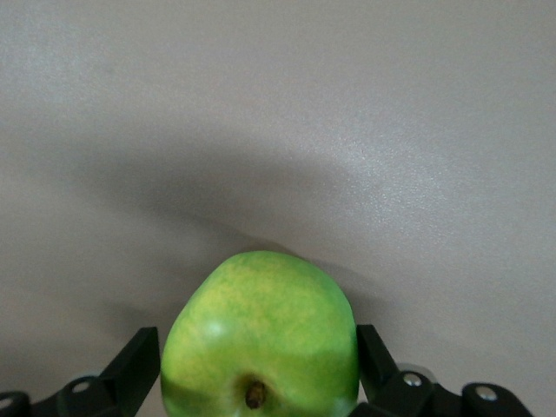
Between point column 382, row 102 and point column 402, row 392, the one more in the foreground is point column 402, row 392.
